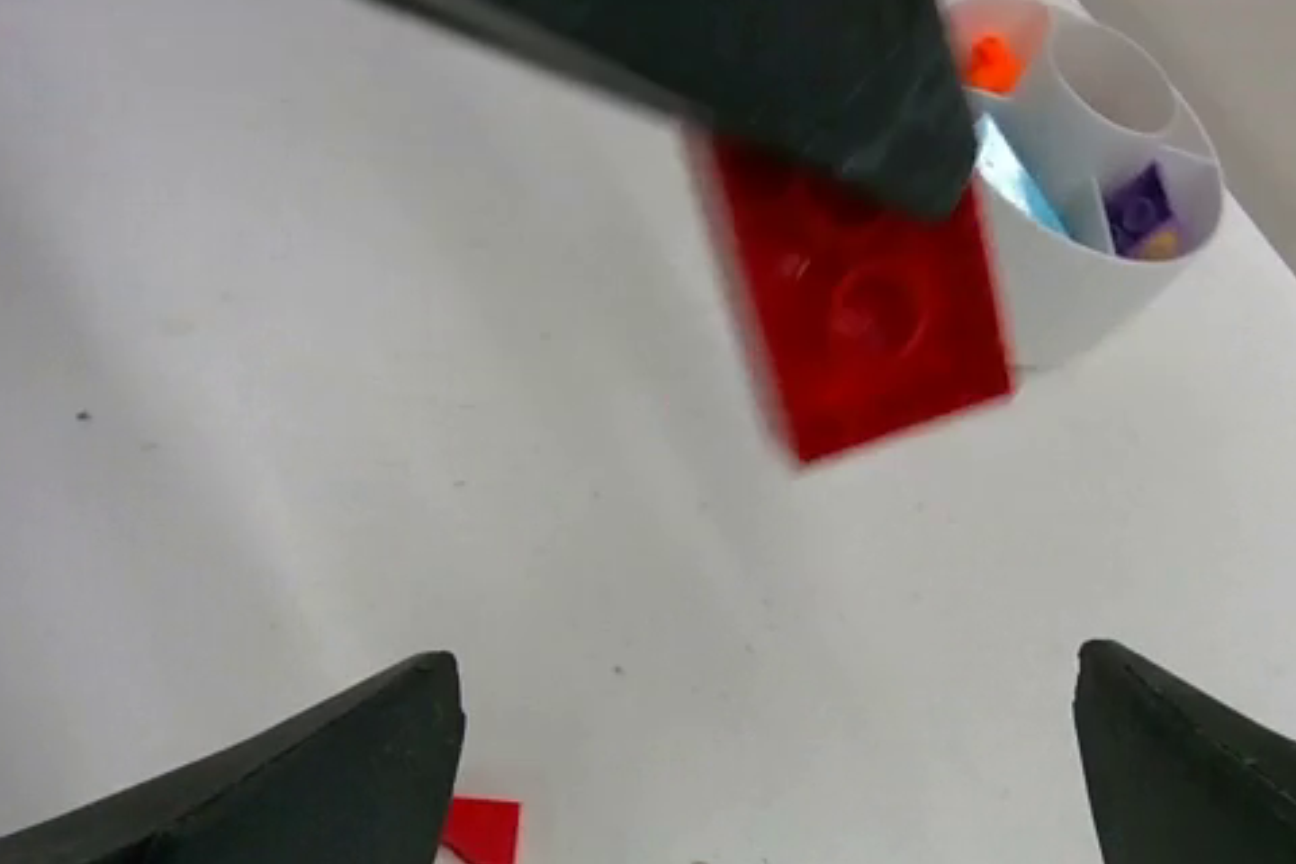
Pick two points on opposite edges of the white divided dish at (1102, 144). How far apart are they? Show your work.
Real span ≈ 12.6 cm
Opposite edges: (1064, 12), (1127, 319)
Span in the image = √((1127 − 1064)² + (319 − 12)²) = 313 px
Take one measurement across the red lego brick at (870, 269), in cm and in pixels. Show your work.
Real span ≈ 3.0 cm
Opposite edges: (742, 307), (980, 237)
Span in the image = √((980 − 742)² + (307 − 237)²) = 248 px
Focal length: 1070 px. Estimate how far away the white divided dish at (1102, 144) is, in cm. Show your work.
Depth = focal length × real span / span in the image = 1070 × 12.6 / 313 = 43.1 cm
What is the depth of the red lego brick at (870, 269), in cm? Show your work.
Depth = focal length × real span / span in the image = 1070 × 3.0 / 248 = 12.9 cm
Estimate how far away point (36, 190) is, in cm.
35.5
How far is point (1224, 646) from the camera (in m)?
0.47
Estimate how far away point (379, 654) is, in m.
0.33
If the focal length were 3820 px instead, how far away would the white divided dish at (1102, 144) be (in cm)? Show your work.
Depth = focal length × real span / span in the image = 3820 × 12.6 / 313 = 153.8 cm
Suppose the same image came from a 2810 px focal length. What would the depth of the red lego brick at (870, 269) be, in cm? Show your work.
Depth = focal length × real span / span in the image = 2810 × 3.0 / 248 = 34.0 cm
